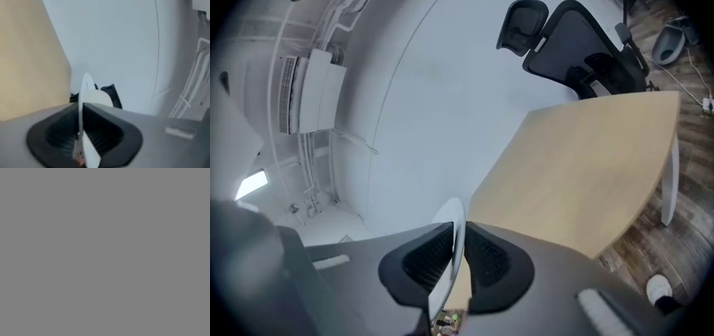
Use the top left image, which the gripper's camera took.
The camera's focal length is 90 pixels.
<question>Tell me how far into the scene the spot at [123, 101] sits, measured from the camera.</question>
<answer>roughly 83.1 in</answer>
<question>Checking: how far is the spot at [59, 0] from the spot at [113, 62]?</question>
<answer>roughly 42.1 in</answer>
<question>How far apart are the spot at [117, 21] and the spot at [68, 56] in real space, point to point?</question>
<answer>roughly 30.3 in</answer>
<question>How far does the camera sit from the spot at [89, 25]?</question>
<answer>roughly 36.4 in</answer>
